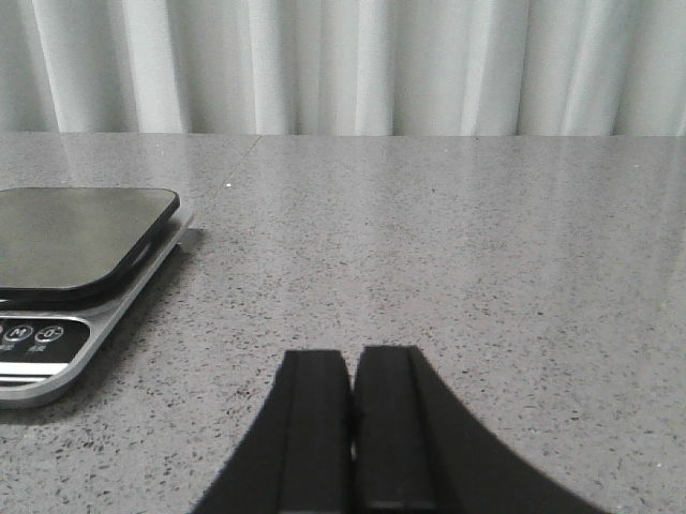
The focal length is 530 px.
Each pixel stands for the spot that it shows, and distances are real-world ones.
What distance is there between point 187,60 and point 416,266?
1.581ft

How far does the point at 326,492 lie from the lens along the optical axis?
68mm

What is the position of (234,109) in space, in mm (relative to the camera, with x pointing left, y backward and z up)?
(144, -723, 184)

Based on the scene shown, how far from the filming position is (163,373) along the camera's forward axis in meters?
0.257

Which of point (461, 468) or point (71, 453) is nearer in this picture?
point (461, 468)

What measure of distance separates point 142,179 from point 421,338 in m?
0.366

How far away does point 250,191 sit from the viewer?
1.639ft

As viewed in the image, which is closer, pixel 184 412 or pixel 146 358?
pixel 184 412

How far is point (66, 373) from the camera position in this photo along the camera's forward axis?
229 mm

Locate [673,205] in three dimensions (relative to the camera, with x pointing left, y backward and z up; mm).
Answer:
(-294, -469, 35)

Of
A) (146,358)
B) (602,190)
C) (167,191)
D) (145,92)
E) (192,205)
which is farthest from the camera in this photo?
(145,92)

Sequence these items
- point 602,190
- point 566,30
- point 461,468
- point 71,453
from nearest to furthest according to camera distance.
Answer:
point 461,468
point 71,453
point 602,190
point 566,30

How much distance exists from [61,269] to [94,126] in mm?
516

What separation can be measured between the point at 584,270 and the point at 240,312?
0.230 meters

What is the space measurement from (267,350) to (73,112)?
585 millimetres

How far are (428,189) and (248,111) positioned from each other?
321 millimetres

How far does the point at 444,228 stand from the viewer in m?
0.422

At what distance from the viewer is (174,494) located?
0.198 metres

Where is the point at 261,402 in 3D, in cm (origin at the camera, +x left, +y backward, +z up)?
(3.6, -24.1, -7.2)

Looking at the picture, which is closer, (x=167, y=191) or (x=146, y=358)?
(x=146, y=358)

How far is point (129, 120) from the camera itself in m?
0.741

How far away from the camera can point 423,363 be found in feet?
0.327

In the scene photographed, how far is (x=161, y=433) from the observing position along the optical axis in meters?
0.224
